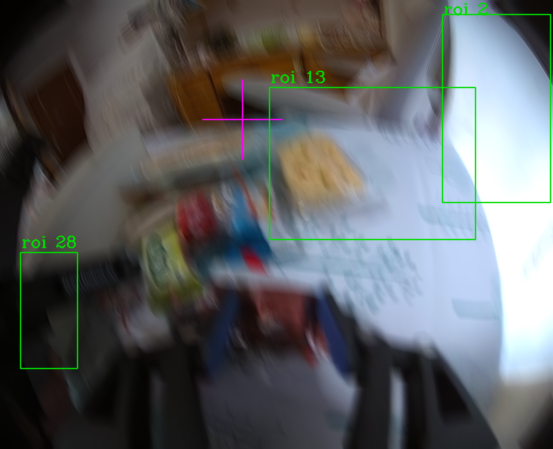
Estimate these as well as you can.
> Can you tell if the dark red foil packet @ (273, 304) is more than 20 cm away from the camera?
no
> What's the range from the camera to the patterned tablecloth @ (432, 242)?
approx. 13.4 cm
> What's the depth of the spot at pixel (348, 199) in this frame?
approx. 14.7 cm
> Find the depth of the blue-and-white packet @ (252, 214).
approx. 15.1 cm
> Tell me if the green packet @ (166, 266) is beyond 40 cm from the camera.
no
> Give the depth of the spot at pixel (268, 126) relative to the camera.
approx. 27.4 cm
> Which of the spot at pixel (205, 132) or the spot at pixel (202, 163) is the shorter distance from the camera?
the spot at pixel (202, 163)
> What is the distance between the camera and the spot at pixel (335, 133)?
approx. 23.3 cm
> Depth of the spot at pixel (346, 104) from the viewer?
approx. 24.6 cm
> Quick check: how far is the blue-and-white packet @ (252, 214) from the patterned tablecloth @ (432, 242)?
approx. 14.2 cm
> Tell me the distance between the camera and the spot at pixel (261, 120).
approx. 122.8 cm
